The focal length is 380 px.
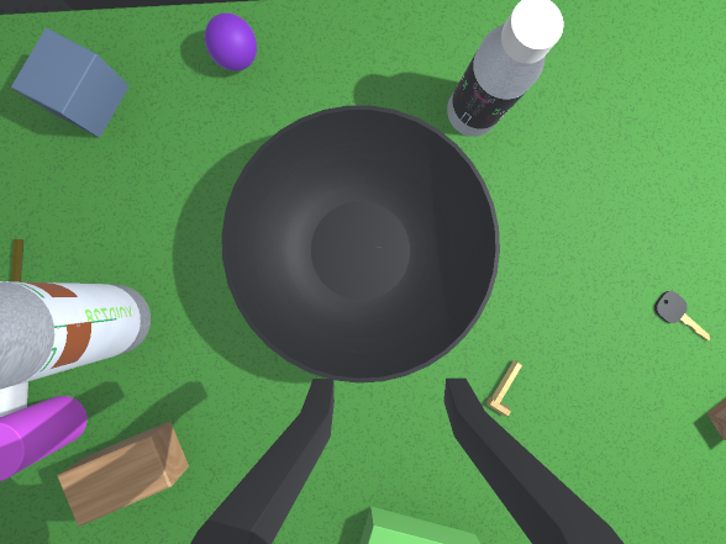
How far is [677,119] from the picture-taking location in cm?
32.1

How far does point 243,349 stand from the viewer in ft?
0.951

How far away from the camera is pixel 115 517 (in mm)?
279

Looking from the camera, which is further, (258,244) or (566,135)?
(566,135)

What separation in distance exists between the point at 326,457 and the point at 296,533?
0.203 ft

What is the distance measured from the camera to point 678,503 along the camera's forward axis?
304 mm

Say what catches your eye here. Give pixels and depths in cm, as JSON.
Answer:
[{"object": "bottle", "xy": [51, 328], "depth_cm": 18.9}, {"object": "cylinder", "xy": [26, 437], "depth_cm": 22.9}, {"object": "ball", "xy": [231, 42], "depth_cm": 26.7}, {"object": "hex key", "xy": [503, 390], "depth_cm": 29.3}, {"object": "bowl", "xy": [361, 243], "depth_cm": 29.5}]

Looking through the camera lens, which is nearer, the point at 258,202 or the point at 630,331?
the point at 258,202

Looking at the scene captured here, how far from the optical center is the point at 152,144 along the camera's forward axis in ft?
0.963

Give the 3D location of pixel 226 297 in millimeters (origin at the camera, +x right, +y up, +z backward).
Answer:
(-105, -20, -291)

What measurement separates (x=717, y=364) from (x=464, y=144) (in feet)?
0.937

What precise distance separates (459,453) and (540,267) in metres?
0.165

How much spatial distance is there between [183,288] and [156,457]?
11.8 centimetres

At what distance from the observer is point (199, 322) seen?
0.948 feet

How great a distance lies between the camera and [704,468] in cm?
30.7

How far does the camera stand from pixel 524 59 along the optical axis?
0.713 feet

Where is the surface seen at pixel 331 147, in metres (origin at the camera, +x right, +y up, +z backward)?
(-0.023, 0.090, -0.273)
